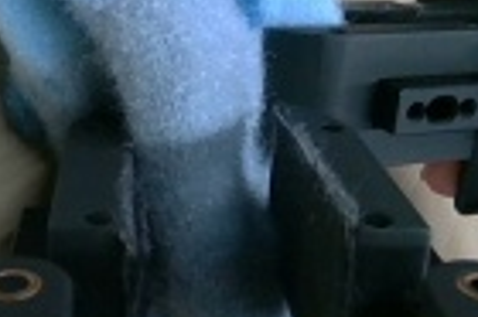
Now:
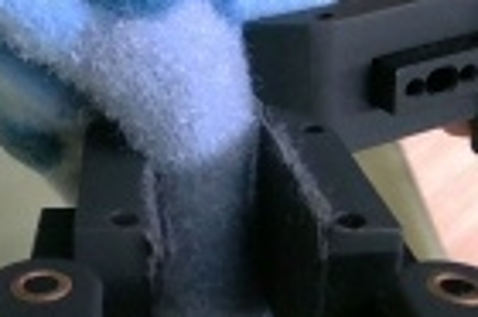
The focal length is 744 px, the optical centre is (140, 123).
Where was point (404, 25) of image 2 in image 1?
moved
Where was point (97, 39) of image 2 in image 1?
moved
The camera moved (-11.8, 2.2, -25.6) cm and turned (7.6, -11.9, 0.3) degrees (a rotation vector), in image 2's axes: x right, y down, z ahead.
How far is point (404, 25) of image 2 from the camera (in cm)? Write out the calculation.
In image 1: it moved, so can't triangulate
Estimated depth ≈ 10.8 cm
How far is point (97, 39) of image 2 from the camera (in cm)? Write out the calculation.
In image 1: it moved, so can't triangulate
Estimated depth ≈ 8.5 cm
